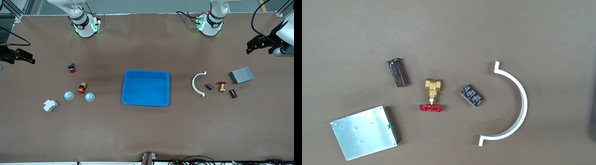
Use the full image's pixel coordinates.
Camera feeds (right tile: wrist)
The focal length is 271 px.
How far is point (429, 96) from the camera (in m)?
0.63
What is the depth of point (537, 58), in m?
0.61
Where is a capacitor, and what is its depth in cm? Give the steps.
Location: (398, 73)
Edge pixels: (393, 59), (403, 87)
Apparent size = √((403 − 393)² + (87 − 59)²) = 30 px
Actual size ≈ 6.4 cm
Distance = focal length × actual size ÷ apparent size = 271 × 6.4 ÷ 30 = 57.8 cm
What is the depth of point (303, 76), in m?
0.62
